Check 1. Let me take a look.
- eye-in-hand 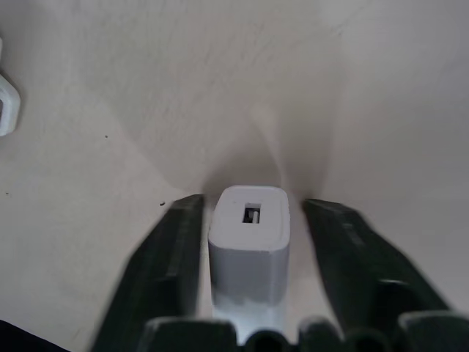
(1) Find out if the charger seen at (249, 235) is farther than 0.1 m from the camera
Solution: nope
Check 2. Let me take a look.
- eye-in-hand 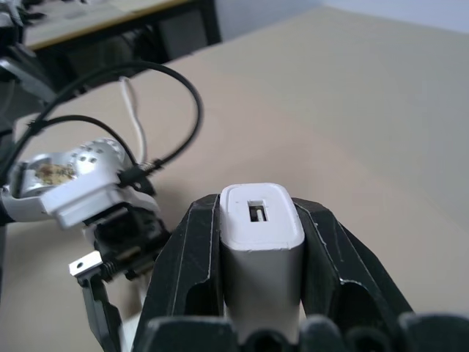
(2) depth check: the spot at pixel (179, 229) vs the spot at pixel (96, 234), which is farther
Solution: spot at pixel (96, 234)
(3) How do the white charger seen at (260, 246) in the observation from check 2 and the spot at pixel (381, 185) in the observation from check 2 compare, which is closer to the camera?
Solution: white charger seen at (260, 246) in the observation from check 2
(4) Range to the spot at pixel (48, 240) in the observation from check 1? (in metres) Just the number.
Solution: 0.13
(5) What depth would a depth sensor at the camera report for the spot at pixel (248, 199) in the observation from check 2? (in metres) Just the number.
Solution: 0.09
